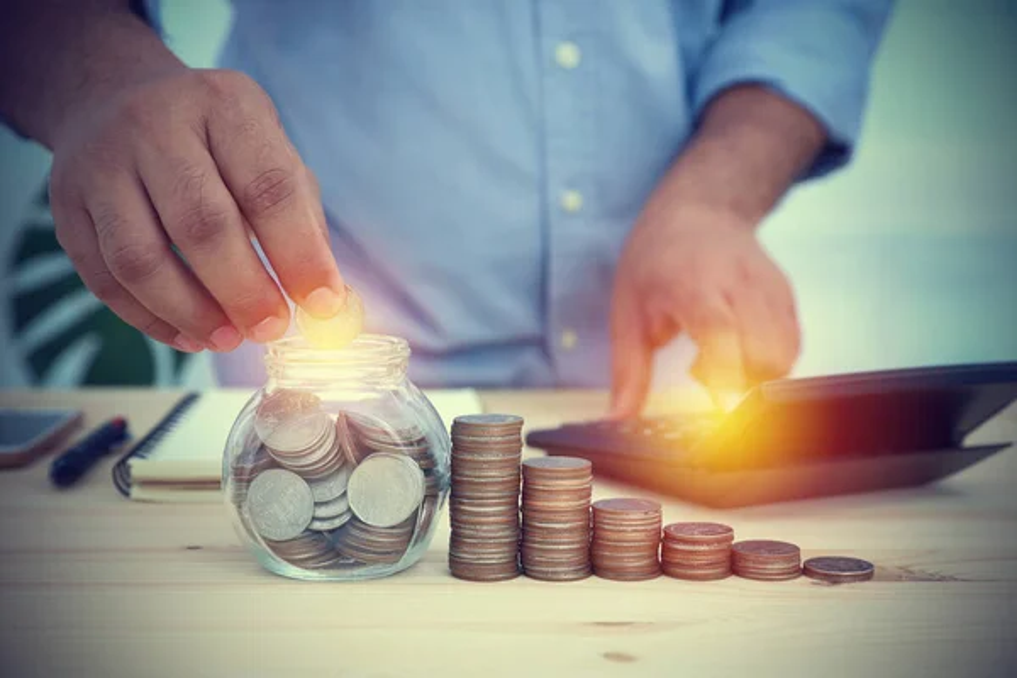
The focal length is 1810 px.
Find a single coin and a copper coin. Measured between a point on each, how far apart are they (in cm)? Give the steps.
Single coin: pixel (385, 489), depth ≈ 54.1 cm
Copper coin: pixel (838, 570), depth ≈ 55.3 cm
Difference in the image plane ≈ 13.9 cm
Depth difference = 55.3 - 54.1 = 1.2 cm
Total distance = √(difference in the image plane² + depth difference²) = √(13.9² + 1.2²) = 14.0 cm
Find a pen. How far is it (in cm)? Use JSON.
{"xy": [87, 453], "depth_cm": 69.7}
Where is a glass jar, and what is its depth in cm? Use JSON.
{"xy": [338, 463], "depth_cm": 53.9}
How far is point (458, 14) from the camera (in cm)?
91.0
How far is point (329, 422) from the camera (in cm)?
54.0
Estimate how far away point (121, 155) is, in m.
0.584
